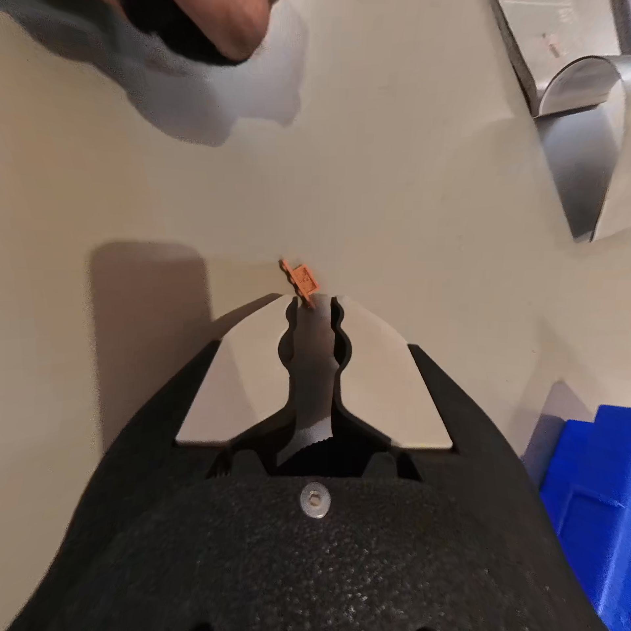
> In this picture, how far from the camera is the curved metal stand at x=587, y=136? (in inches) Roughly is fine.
11 in.
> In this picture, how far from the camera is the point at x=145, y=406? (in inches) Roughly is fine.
3 in.
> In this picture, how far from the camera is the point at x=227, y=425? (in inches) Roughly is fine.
3 in.
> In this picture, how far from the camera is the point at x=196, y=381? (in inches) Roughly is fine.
3 in.
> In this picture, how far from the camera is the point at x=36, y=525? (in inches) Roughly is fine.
4 in.
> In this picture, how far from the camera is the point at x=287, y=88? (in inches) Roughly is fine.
6 in.
